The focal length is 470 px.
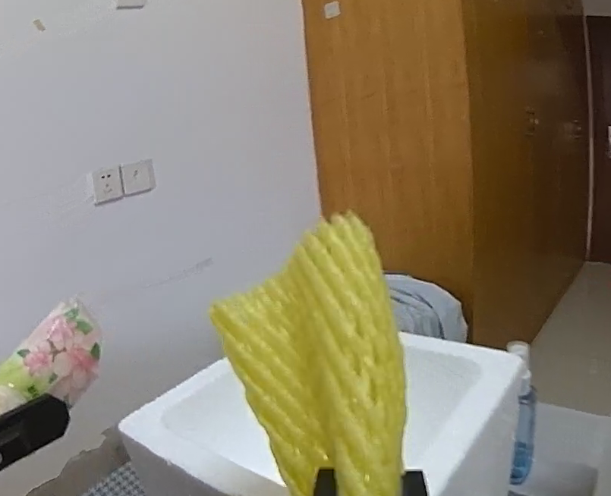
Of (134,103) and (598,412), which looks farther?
(598,412)

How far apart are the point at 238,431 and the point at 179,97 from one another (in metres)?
1.15

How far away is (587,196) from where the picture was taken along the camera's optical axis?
3.17 m

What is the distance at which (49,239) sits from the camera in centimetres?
100.3

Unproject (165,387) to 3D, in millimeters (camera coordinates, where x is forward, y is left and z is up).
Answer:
(1261, 414, -381)

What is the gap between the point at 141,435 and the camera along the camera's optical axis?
22.3cm

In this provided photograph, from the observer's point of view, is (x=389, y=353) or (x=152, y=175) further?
(x=152, y=175)

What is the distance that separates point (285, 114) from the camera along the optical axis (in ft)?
5.10

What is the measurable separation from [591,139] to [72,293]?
3.57 meters

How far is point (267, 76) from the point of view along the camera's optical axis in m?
1.48

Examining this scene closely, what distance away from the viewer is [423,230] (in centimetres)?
147.2

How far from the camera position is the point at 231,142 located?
1401 mm

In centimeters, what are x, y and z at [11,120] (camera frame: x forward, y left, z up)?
(89.9, 68.1, 33.9)

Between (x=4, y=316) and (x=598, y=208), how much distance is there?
3.75 m

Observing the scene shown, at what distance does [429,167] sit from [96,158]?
954 millimetres

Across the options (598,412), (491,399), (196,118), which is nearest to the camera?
(491,399)

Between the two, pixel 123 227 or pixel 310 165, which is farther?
pixel 310 165

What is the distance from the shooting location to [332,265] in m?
0.13

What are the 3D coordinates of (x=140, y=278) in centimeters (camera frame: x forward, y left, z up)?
(120.0, 44.5, -6.4)

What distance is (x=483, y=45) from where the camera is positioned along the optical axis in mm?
1329

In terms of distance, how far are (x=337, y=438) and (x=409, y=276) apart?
1487mm

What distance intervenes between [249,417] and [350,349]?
0.693 ft

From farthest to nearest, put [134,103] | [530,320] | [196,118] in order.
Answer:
[530,320] → [196,118] → [134,103]
